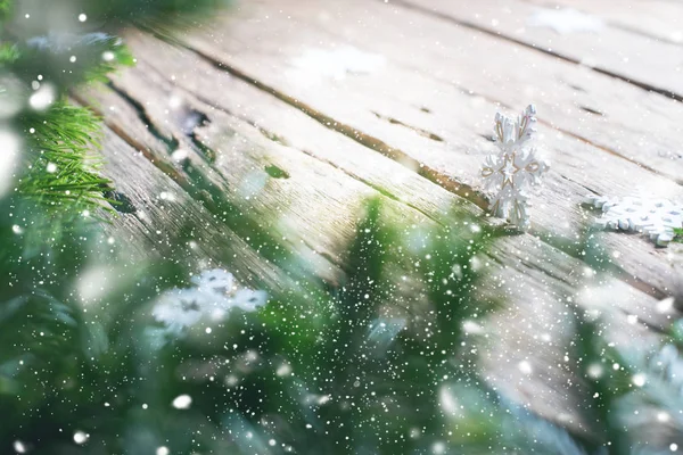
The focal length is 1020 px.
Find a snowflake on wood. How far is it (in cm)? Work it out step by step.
Position in the image: (512, 167)
Edges: (509, 221), (528, 106)
Size in the image = √((528 - 509)² + (221 - 106)²) = 117 px
Physical size ≈ 3.8 cm
Depth = focal length × physical size / size in the image = 1020 × 3.8 / 117 = 33.1 cm
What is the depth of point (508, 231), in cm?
34.1
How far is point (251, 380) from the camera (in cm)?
30.7
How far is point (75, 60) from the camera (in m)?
0.425
